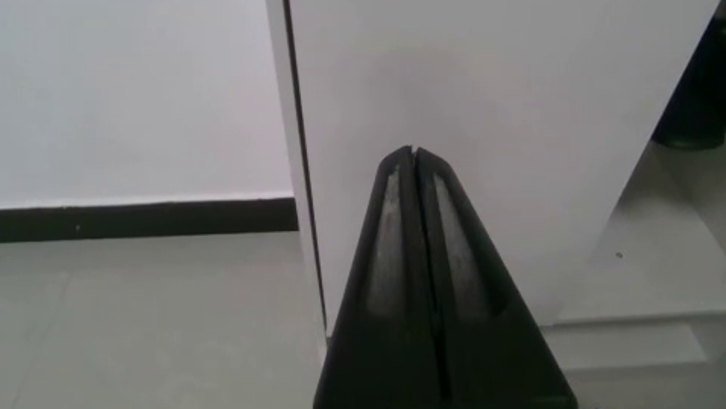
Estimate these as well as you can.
### What depth would a depth sensor at the camera report for the surface at (517, 148) (meters)?
It's 0.348 metres away.

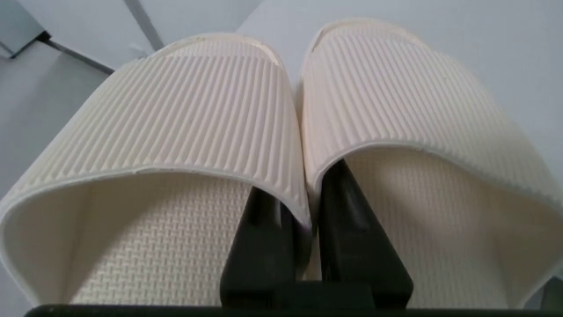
### What depth would a depth sensor at the camera report for the surface at (121, 60) (meters)?
It's 1.010 metres away.

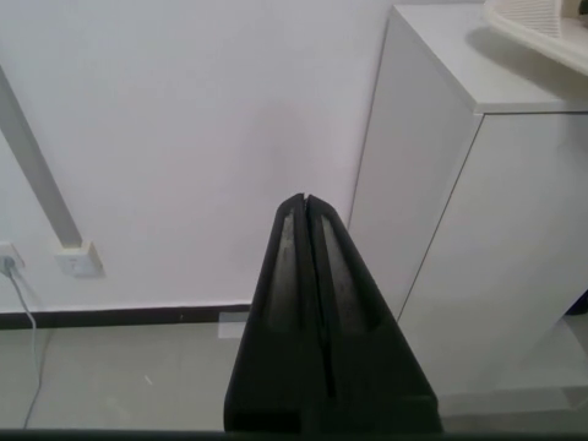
### What depth would a depth sensor at the camera report for the surface at (256, 186) (meters)?
It's 0.772 metres away.

